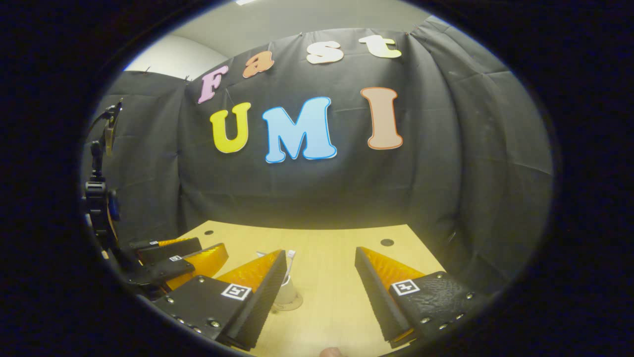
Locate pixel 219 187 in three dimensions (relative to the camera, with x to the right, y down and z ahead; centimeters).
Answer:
(-60.5, 2.9, 85.1)

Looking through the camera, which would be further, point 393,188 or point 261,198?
point 261,198

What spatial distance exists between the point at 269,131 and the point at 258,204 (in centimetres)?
44.0

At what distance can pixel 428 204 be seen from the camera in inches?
22.73

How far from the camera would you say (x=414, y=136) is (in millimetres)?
539

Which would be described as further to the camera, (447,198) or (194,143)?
(194,143)

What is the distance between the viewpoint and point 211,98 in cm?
76.2

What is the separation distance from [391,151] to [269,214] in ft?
2.250

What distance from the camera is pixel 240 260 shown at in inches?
19.56

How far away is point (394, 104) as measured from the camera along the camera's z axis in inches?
20.98

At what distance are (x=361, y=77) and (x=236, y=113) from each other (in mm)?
717

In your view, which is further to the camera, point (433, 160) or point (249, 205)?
point (249, 205)

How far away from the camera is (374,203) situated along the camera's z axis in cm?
65.0

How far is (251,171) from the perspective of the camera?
802 mm

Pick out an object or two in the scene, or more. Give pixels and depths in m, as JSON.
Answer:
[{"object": "cup", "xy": [288, 292], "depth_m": 0.293}]

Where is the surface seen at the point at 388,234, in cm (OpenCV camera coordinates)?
(30.0, 24.6, 59.4)

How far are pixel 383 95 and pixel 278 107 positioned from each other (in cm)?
50.0

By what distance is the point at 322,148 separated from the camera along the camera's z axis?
25.80 inches
